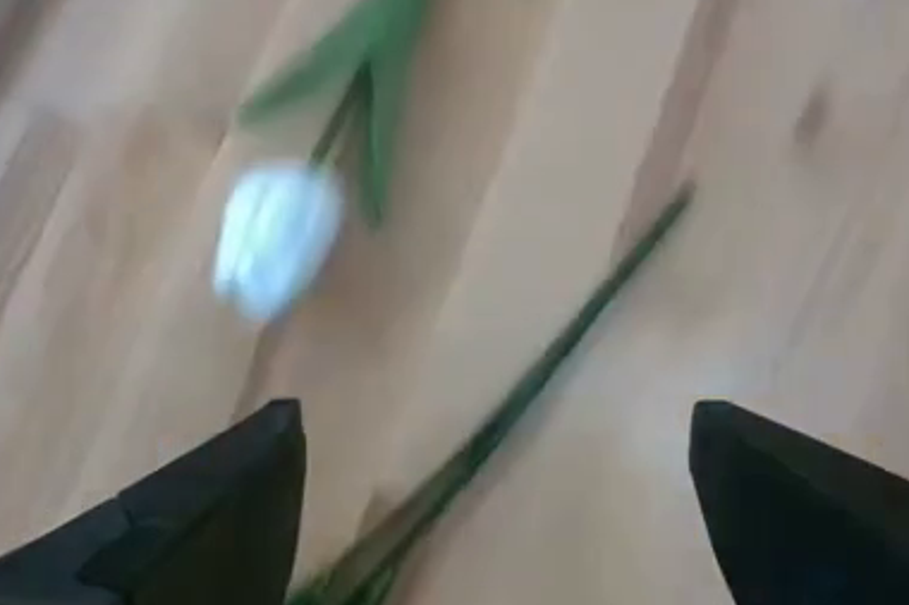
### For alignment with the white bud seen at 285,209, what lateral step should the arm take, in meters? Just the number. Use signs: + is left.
0.053

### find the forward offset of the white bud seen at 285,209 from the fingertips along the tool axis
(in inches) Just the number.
4.8

